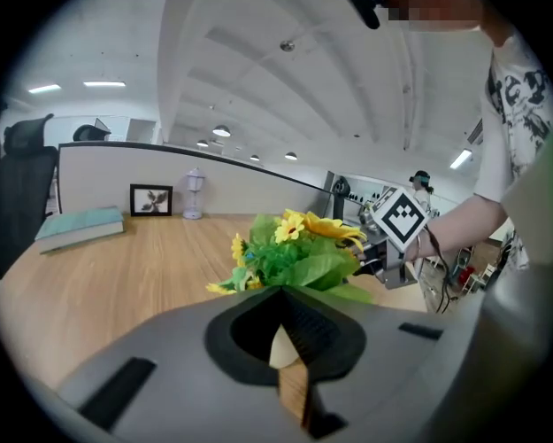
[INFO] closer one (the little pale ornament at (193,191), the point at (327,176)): The little pale ornament at (193,191)
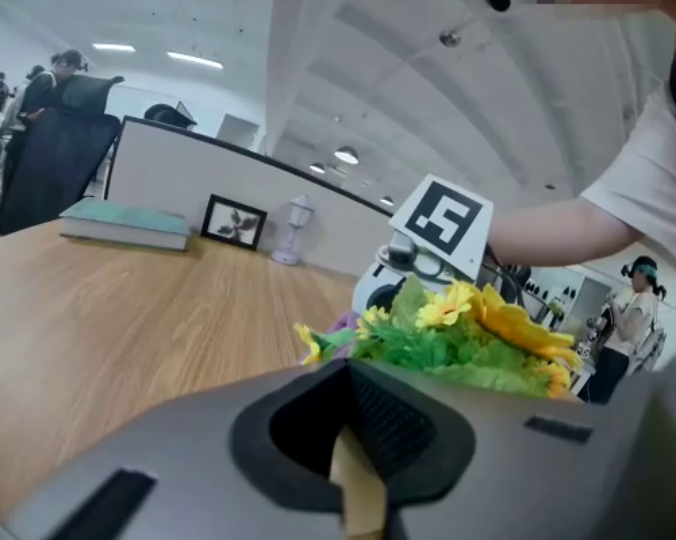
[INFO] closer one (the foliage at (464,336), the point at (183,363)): The foliage at (464,336)
